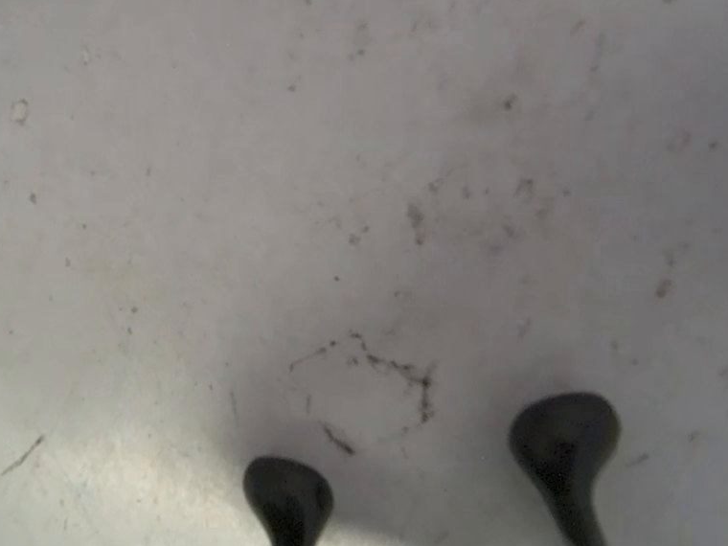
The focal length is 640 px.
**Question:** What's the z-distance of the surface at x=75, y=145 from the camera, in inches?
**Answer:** 4.6 inches

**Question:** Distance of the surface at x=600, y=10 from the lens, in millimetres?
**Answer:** 111 millimetres

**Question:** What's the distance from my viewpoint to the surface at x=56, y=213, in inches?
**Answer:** 4.7 inches

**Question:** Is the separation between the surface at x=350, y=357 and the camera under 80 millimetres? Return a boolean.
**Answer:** false

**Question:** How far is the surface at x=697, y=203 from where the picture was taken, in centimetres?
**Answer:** 11.5 centimetres

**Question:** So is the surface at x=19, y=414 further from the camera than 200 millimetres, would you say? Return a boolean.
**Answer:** false

